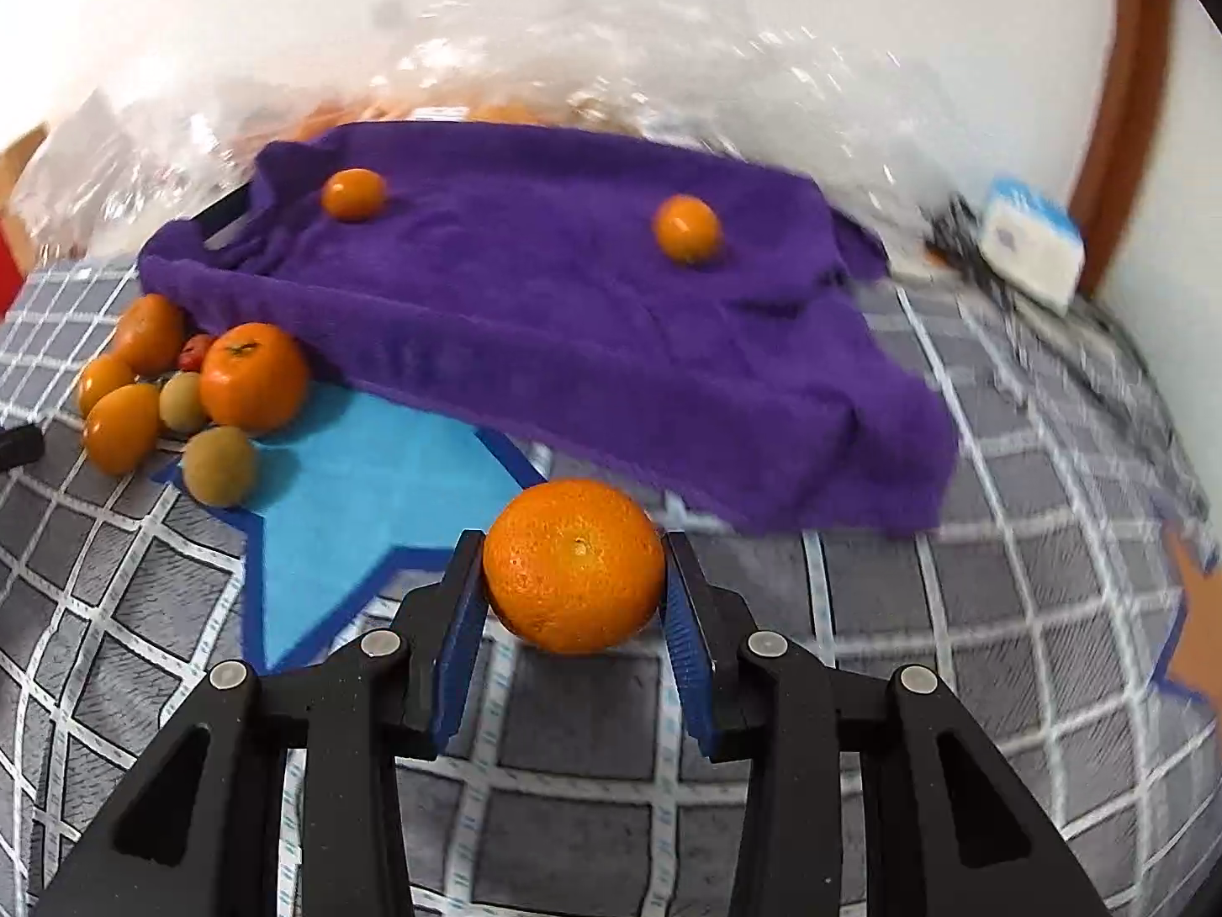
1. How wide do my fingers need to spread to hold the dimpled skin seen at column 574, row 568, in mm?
around 37 mm
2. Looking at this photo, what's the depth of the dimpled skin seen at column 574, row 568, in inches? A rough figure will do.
around 4 in
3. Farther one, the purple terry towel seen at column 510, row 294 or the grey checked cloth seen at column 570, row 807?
the purple terry towel
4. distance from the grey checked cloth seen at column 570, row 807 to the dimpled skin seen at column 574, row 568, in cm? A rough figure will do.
around 6 cm
